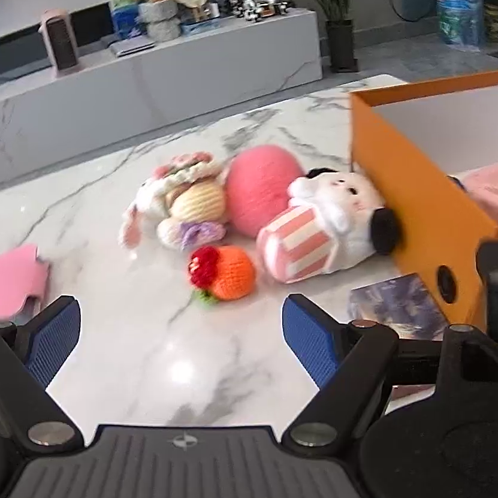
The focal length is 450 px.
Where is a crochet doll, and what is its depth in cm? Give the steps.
Location: (182, 205)
Edge pixels: (173, 159), (173, 248)
Size in pixels = 248 - 159 = 89 px
Actual size ≈ 7.6 cm
Distance from the camera = focal length · actual size / size in pixels = 450 · 7.6 / 89 = 38.4 cm
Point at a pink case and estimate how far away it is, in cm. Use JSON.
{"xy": [8, 289], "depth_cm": 37.9}
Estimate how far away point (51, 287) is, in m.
0.41
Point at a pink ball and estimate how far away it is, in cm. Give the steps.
Location: (263, 190)
Edge pixels: (235, 231), (278, 146)
Size in pixels = √((278 - 235)² + (231 - 146)²) = 95 px
Actual size ≈ 8.4 cm
Distance from the camera = focal length · actual size / size in pixels = 450 · 8.4 / 95 = 39.8 cm
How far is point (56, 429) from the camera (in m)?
0.06
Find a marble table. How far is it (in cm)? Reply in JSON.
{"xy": [158, 355], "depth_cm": 31.7}
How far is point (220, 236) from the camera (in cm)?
38.3
